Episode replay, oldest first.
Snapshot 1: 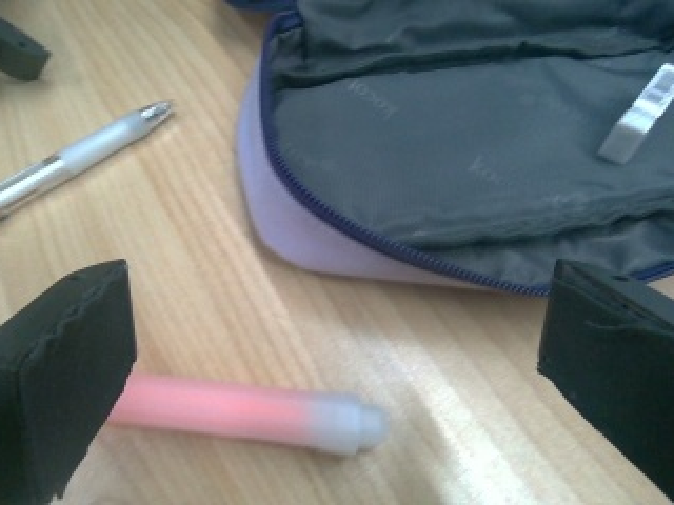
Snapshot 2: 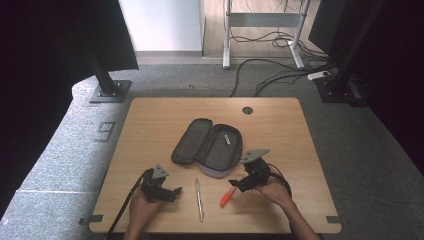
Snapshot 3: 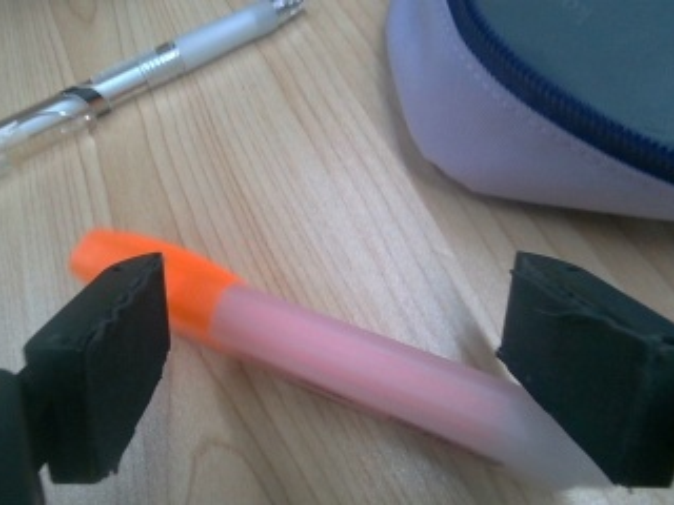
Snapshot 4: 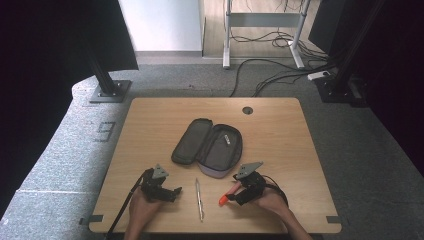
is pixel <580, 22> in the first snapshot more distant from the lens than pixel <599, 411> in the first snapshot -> Yep
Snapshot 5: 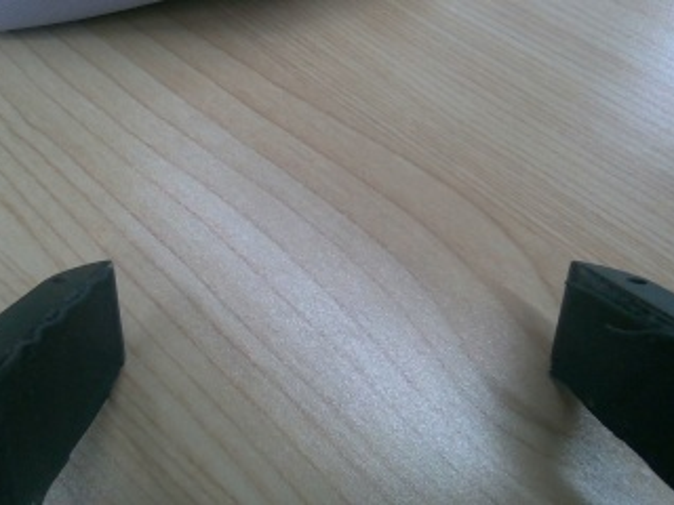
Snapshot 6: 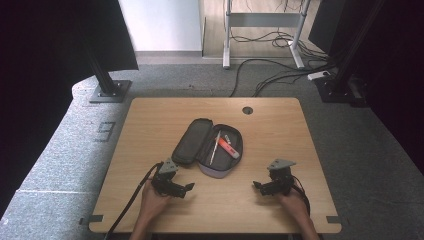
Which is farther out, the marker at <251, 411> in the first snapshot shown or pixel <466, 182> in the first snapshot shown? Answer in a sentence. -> I think pixel <466, 182> in the first snapshot shown.
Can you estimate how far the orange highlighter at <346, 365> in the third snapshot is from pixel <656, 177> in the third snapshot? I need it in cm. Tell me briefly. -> About 7.5 centimeters, straight-line.
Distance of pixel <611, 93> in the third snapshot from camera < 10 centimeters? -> Nope
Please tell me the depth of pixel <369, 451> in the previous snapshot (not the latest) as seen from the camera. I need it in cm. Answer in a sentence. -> It's about 9.0 centimeters away.
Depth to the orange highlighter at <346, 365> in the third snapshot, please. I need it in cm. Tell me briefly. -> Depth: 8.5 centimeters.
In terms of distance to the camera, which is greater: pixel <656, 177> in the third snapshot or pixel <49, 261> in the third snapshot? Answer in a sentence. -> Pixel <49, 261> in the third snapshot is deeper.
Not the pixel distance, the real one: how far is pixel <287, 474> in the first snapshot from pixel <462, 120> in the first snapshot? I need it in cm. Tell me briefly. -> Estimated: 15.2 centimeters.
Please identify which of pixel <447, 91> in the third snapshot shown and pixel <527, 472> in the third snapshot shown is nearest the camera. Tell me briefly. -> Closer: pixel <527, 472> in the third snapshot shown
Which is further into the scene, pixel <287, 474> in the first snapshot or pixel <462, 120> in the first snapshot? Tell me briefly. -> Pixel <462, 120> in the first snapshot, I'd say.
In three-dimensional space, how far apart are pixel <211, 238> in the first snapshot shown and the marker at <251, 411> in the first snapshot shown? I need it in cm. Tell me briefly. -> roughly 7.4 centimeters
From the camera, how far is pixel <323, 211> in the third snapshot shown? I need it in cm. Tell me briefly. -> Roughly 13.4 centimeters.
